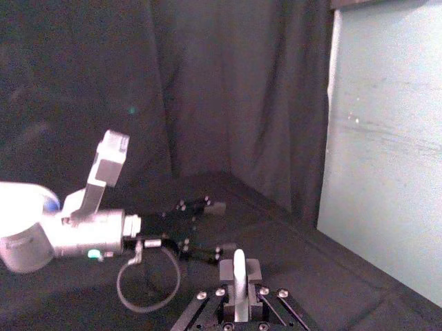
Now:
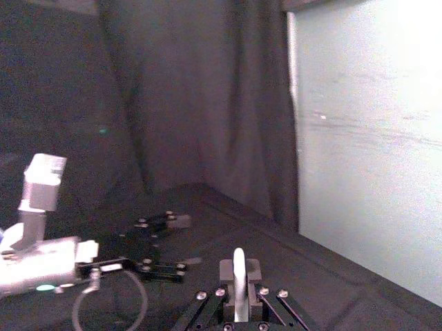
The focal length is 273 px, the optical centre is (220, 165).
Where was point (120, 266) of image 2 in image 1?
[160, 243]
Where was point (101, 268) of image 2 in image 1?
[144, 243]
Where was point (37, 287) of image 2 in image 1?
[88, 253]
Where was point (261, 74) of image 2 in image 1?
[299, 71]
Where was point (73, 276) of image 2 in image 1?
[119, 247]
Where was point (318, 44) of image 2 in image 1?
[361, 46]
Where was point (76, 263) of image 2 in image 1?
[122, 236]
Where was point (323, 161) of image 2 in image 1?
[351, 164]
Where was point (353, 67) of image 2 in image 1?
[396, 73]
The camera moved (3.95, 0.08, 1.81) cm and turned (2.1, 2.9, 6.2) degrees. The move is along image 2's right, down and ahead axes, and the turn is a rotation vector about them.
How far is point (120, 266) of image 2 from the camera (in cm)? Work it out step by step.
Same point in image 1: (160, 243)
Lens distortion: small
With the camera's turn undone = (160, 243) rotated by (-2.1, -2.9, -6.2) degrees = (154, 262)
Disparity in x = 154 − 120 = 34 px
Pixels from centre = 154 − 220 = -66 px
Depth = (focal length × move right − pixels from centre × move ahead) ÷ disparity = (273 × 3.95 − (-66) × 1.81) ÷ 34 = (1078.35 − (-119.46)) ÷ 34 = 1197.81 ÷ 34 = 35.2 cm
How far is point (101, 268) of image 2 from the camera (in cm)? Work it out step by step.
Same point in image 1: (144, 243)
Lens distortion: small
With the camera's turn undone = (144, 243) rotated by (-2.1, -2.9, -6.2) degrees = (138, 264)
Disparity in x = 138 − 101 = 37 px
Pixels from centre = 138 − 220 = -82 px
Depth = (focal length × move right − pixels from centre × move ahead) ÷ disparity = (273 × 3.95 − (-82) × 1.81) ÷ 37 = (1078.35 − (-148.42)) ÷ 37 = 1226.77 ÷ 37 = 33.2 cm
